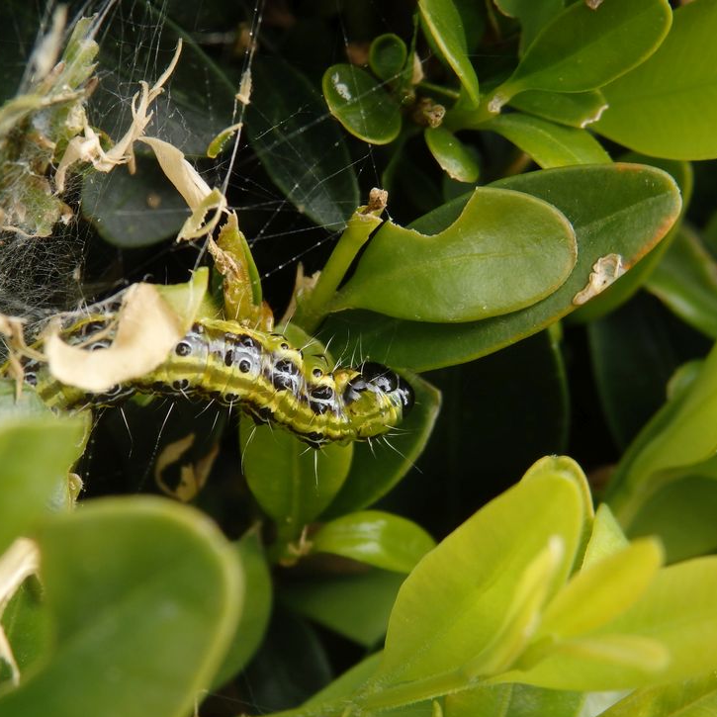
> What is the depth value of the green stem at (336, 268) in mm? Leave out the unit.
91
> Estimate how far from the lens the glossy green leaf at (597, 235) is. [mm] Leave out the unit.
87
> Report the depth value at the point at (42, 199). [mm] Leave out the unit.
95
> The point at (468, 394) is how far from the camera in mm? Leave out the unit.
106
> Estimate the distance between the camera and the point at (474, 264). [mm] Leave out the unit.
86
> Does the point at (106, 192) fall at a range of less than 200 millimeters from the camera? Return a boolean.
True
